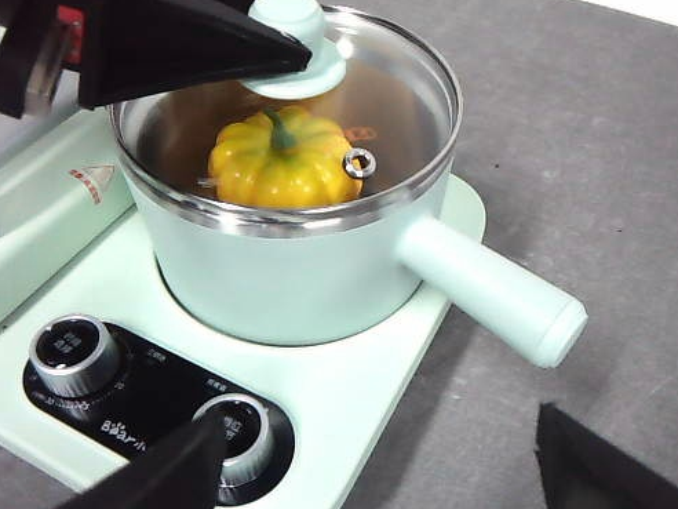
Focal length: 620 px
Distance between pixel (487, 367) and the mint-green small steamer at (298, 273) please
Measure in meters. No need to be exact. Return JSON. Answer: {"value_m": 0.15}
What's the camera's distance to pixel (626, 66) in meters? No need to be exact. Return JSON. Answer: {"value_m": 0.57}
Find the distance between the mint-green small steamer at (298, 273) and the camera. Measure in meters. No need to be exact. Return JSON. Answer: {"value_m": 0.27}
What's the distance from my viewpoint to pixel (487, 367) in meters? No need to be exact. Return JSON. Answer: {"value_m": 0.36}
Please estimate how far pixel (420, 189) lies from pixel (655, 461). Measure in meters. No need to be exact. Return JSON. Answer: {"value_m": 0.20}
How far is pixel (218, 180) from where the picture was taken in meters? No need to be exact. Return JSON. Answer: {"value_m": 0.33}
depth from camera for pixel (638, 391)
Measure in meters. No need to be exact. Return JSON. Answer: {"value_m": 0.35}
